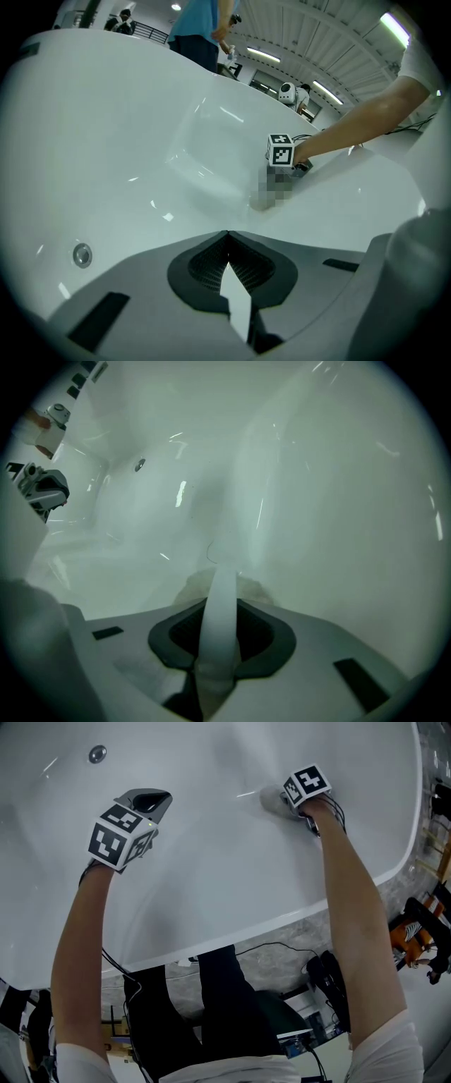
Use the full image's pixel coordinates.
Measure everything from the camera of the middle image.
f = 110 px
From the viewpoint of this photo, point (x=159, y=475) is 0.298 m away.
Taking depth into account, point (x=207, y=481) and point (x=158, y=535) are 0.198 m apart.
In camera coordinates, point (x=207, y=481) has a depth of 0.256 m.
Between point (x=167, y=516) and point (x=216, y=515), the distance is 0.144 m.
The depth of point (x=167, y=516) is 0.274 m.
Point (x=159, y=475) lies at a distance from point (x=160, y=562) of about 0.295 m.
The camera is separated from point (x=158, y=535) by 0.269 m.
